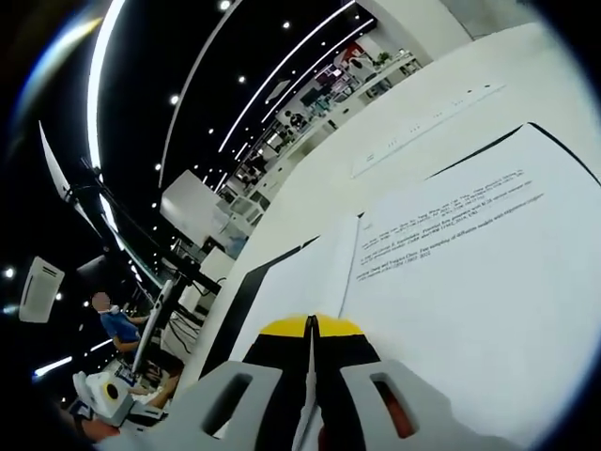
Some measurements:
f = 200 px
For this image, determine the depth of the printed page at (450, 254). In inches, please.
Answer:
3.5 inches
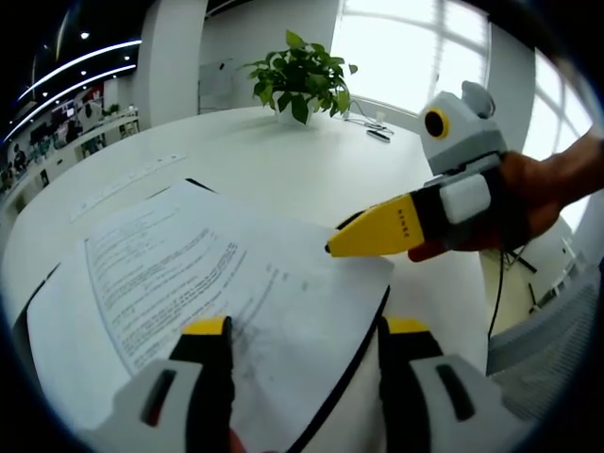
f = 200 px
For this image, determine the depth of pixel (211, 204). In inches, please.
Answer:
8.6 inches
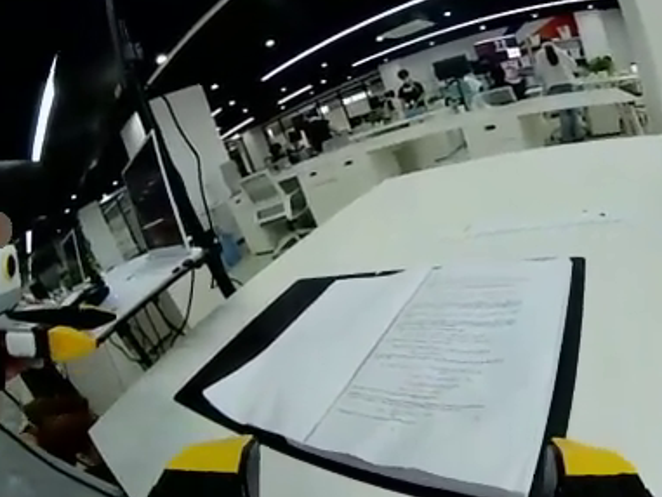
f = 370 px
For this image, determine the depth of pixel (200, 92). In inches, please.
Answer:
187.5 inches
